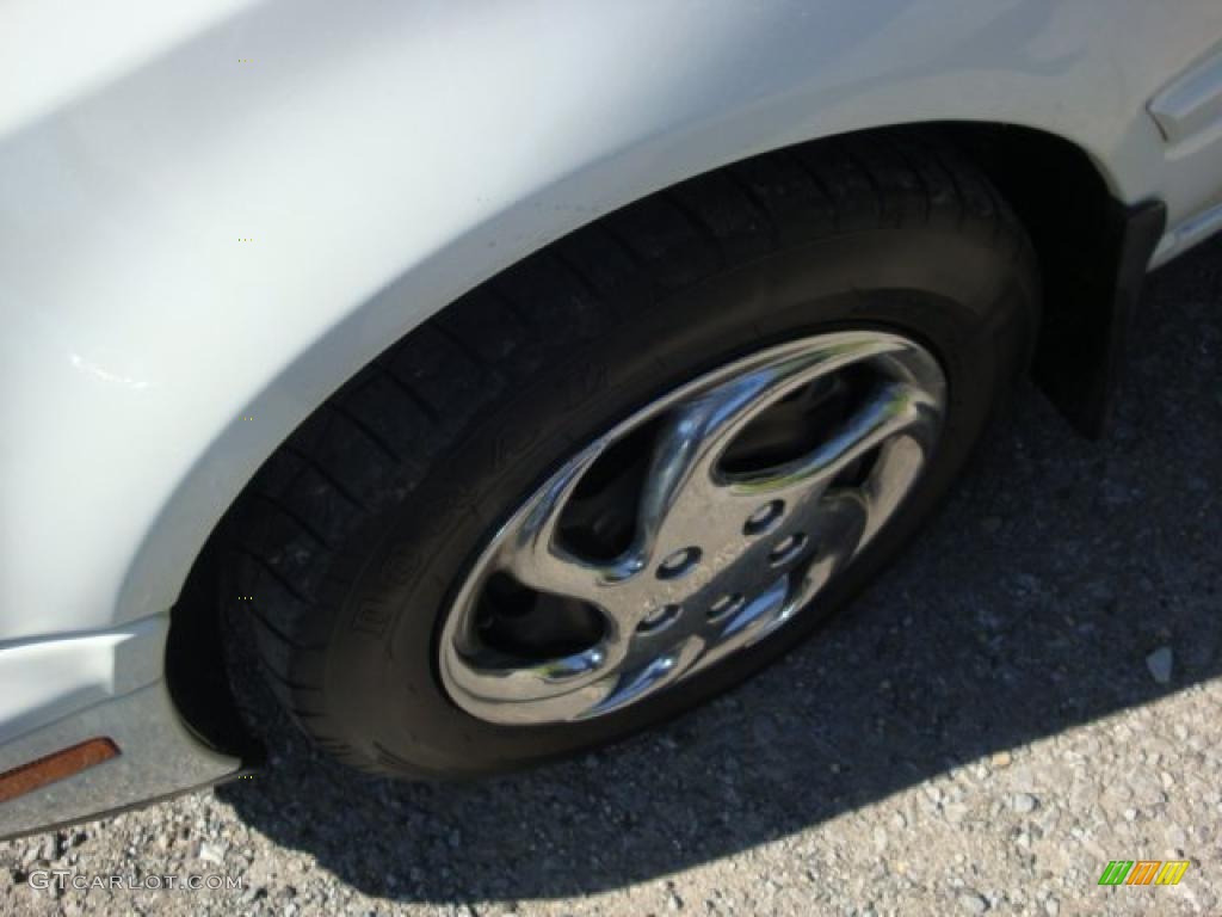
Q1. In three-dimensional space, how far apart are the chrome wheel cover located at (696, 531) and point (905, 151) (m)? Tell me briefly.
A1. About 0.31m apart.

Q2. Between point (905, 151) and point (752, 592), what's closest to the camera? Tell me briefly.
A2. That's point (905, 151).

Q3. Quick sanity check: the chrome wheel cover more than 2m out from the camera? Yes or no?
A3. no

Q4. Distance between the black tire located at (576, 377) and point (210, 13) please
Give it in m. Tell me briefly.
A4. roughly 0.32m

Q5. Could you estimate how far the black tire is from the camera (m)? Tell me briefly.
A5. The black tire sits about 1.34m away.

